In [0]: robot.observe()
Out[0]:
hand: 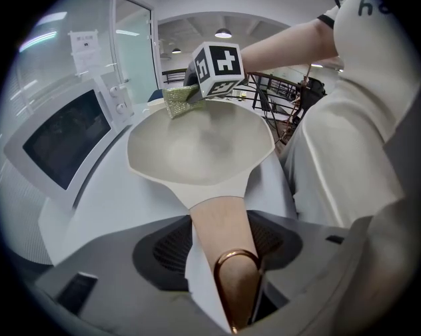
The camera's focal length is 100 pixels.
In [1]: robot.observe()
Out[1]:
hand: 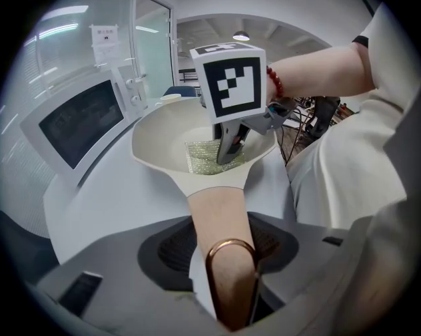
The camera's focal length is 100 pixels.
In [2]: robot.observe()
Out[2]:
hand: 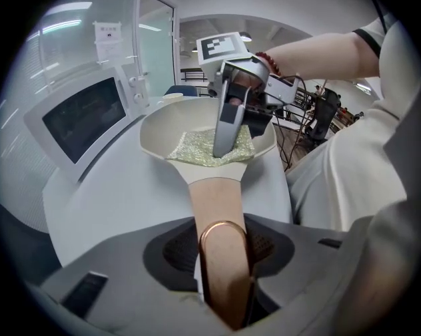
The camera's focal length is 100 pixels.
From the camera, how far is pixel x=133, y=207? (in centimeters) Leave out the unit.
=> 16.9
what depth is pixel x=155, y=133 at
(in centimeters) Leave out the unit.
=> 22.7
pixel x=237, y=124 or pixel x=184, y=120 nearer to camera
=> pixel x=237, y=124
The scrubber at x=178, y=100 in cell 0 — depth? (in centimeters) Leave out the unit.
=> 24.2
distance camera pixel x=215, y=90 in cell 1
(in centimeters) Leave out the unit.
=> 6.9
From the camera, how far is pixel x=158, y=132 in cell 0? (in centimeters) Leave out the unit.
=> 24.9
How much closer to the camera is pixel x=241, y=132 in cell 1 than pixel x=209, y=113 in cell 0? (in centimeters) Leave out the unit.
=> 14.4
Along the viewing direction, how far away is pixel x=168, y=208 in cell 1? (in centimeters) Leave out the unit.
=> 17.1
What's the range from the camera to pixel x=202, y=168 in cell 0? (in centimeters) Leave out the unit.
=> 24.2
